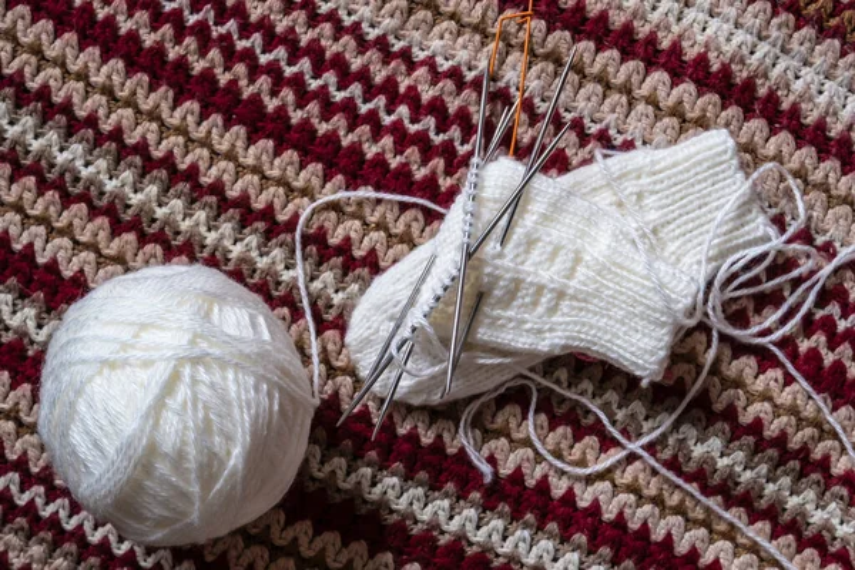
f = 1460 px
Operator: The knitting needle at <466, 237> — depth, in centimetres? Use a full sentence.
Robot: The depth of the knitting needle at <466, 237> is 63.1 cm.
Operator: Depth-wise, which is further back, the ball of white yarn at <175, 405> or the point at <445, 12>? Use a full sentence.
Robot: For the ball of white yarn at <175, 405> versus the point at <445, 12>, the deeper object is the point at <445, 12>.
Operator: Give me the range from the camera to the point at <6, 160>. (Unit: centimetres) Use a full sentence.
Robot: The point at <6, 160> sits 68.0 cm from the camera.
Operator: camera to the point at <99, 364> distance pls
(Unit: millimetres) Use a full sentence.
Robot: The range from the camera to the point at <99, 364> is 597 mm.
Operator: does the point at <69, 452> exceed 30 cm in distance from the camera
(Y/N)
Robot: Y.
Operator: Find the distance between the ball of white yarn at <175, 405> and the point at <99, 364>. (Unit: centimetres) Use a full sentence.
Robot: The real-world distance between the ball of white yarn at <175, 405> and the point at <99, 364> is approximately 3.8 cm.
